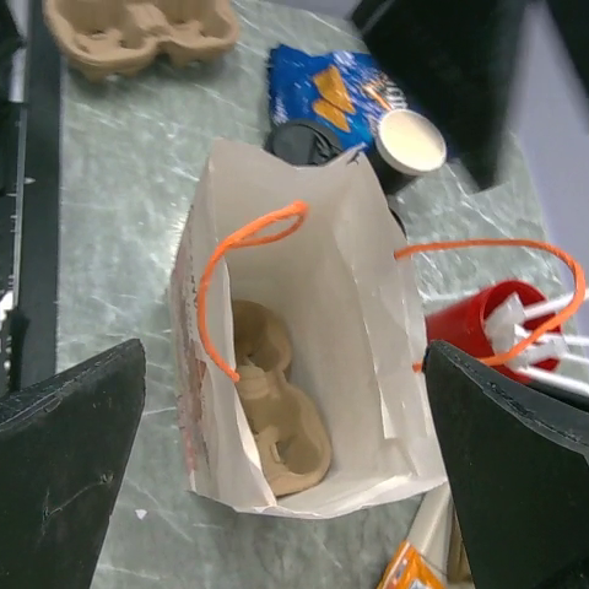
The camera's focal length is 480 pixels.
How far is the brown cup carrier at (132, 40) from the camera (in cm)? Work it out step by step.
True size: about 20.4 cm
Edges: (57, 40), (236, 40)
Size in pixels = 236 - 57 = 179 px
Distance = focal length * true size / size in pixels = 480 * 20.4 / 179 = 54.7 cm
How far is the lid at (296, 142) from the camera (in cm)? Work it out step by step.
True size: about 8.1 cm
Edges: (266, 142), (340, 142)
Size in pixels = 340 - 266 = 74 px
Distance = focal length * true size / size in pixels = 480 * 8.1 / 74 = 52.5 cm
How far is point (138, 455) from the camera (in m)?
0.46
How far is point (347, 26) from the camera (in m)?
0.77
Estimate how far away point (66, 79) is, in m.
0.56
